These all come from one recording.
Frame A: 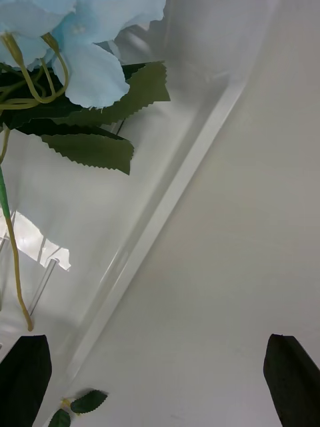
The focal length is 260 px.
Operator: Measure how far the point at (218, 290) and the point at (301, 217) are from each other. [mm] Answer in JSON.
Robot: {"estimate_mm": 119}
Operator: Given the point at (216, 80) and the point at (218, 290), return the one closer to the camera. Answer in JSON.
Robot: {"estimate": "point at (216, 80)"}
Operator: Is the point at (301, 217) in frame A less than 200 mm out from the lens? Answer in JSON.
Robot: {"estimate": false}
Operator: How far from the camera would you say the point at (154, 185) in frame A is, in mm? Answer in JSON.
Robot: {"estimate_mm": 245}
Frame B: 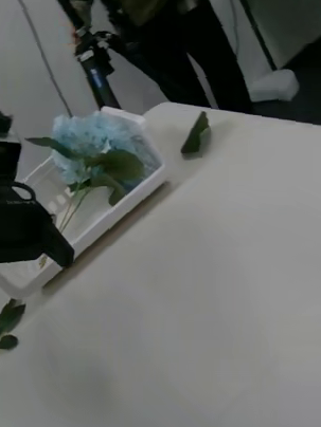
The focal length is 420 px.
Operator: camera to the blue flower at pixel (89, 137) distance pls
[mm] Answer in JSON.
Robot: {"estimate_mm": 806}
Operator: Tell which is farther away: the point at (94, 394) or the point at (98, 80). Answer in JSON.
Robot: {"estimate": "point at (98, 80)"}
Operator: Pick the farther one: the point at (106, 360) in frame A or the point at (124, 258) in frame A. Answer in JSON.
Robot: {"estimate": "point at (106, 360) in frame A"}
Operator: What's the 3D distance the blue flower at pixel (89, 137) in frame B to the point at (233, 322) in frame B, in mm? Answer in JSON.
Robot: {"estimate_mm": 501}
